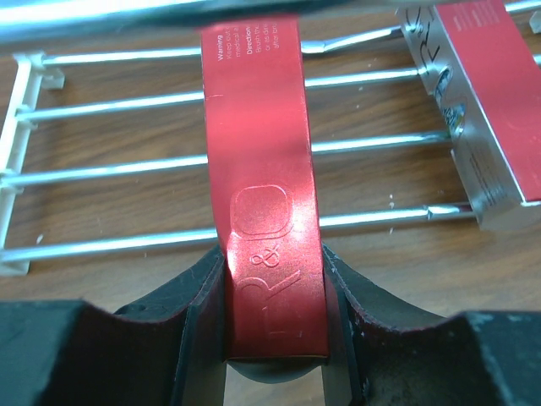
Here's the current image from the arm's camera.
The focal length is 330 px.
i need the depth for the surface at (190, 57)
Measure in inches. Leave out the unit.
11.8
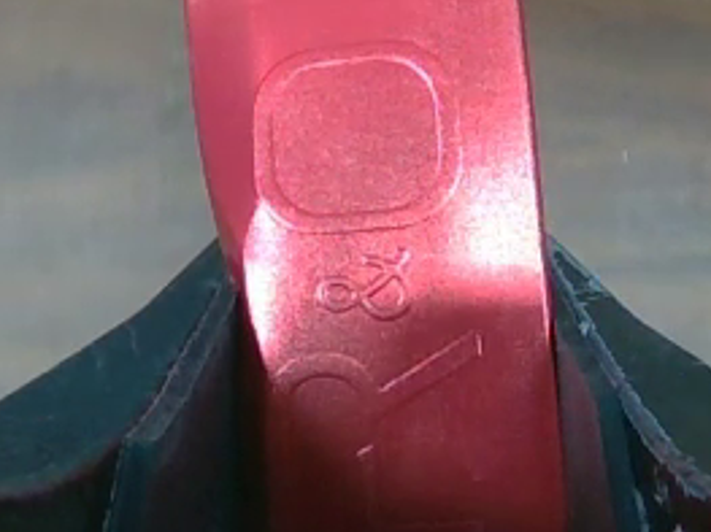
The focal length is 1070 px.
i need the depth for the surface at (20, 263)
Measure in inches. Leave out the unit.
11.2
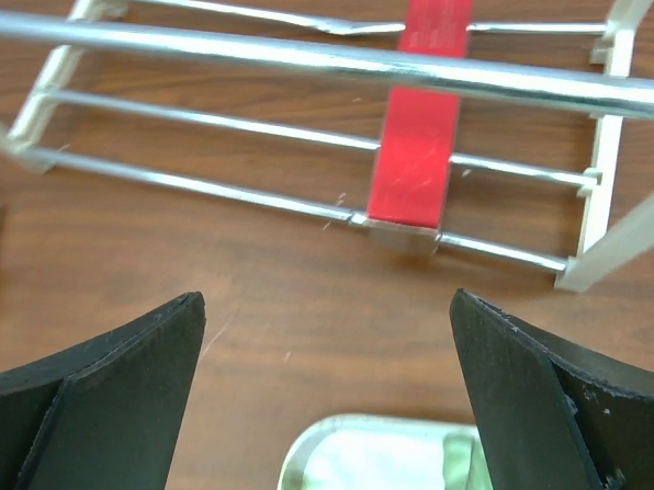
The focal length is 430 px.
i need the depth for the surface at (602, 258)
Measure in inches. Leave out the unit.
8.3
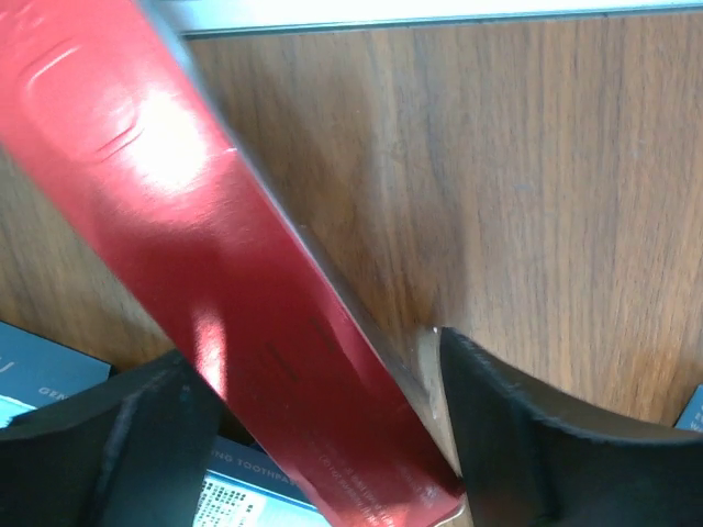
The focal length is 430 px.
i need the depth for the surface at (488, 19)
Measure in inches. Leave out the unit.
5.1
